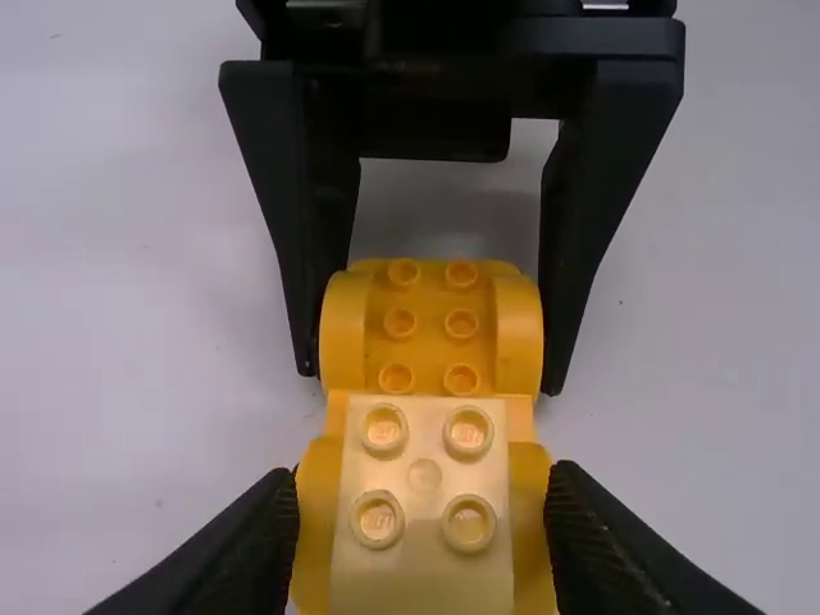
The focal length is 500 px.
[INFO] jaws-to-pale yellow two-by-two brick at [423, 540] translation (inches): left 0.0; down 0.2; back 0.3
